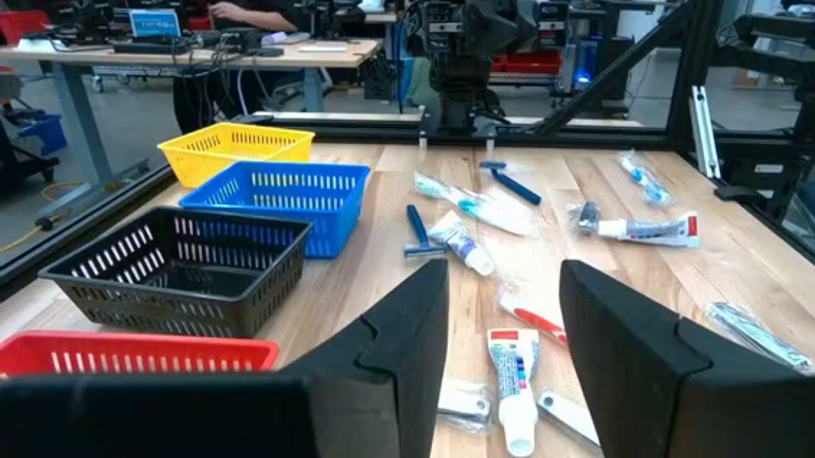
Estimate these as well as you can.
the black bin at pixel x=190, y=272 left or right of hand	Left
lateral correction for the tube at pixel x=449, y=232	Left
the tube at pixel x=449, y=232 offset from the fingertips along pointing direction	34.0 centimeters
the black bin approach depth from the fingertips	27.4 centimeters
